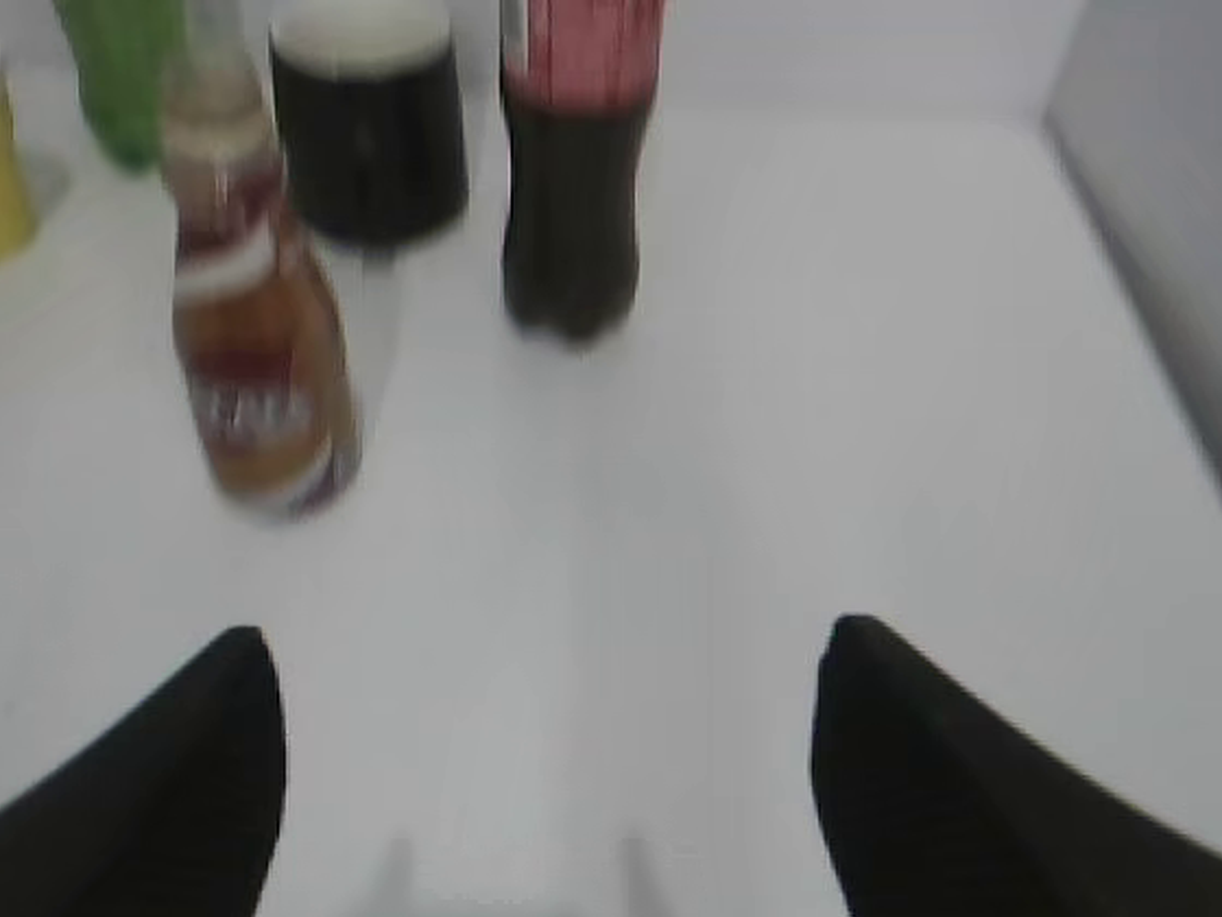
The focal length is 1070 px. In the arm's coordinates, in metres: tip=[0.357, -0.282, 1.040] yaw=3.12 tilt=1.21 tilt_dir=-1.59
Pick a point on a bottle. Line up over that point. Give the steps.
Bottle: pixel (561, 284)
Spot straight below the gripper: below the image
Error right in the image: about 0.008 m
Error up in the image: about 0.310 m
Image right, in the arm's axes = (cos(yaw), sin(yaw)) = (cos(3.12), sin(3.12)) = (-1.000, 0.022)
Image up, in the arm's axes = (-sin(yaw), cos(yaw)) = (-0.022, -1.000)
Move = error right * image right + error up * image up = 0.008 * (-1.000, 0.022) + 0.310 * (-0.022, -1.000) = (-0.015, -0.310) m
New position = tip + move = (0.357, -0.282) + (-0.015, -0.310) = (0.342, -0.592) m
Length of the move = sqrt((-0.015)^2 + (-0.310)^2) = 0.310 m
Lined up to begin with (within 0.02 m)? 0.310 >= 0.02, so no
